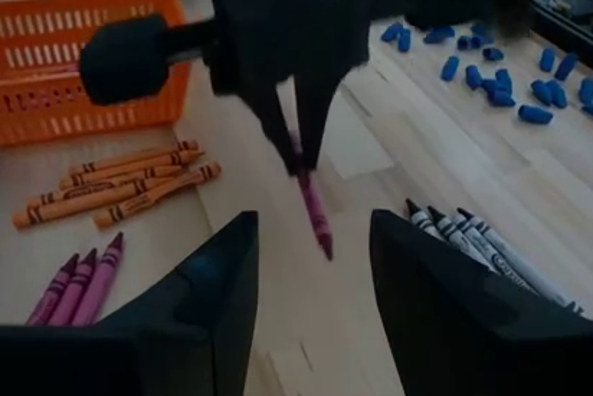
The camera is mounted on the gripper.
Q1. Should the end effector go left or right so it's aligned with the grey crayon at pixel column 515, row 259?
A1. right

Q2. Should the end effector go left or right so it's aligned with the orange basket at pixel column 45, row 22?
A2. left

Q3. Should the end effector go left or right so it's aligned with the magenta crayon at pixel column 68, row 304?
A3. left

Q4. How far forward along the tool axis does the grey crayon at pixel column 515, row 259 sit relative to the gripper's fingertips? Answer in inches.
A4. around 5.1 inches

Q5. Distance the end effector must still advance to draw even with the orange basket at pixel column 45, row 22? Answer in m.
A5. around 0.272 metres

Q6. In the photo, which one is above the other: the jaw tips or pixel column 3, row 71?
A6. pixel column 3, row 71

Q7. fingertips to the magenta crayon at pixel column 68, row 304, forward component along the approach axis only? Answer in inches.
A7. around 3.5 inches

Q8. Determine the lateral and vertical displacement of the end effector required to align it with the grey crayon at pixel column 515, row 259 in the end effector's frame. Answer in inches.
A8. right: 5.0 inches, then down: 3.7 inches

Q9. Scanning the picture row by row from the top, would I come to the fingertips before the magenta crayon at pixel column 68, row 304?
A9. yes

